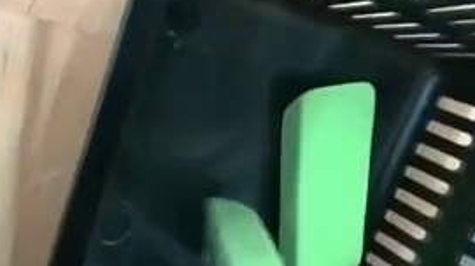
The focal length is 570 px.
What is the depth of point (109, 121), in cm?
7.8
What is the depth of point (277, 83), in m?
0.140
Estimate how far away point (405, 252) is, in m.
0.156
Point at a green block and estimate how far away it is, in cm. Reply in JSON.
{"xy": [328, 118], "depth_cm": 13.6}
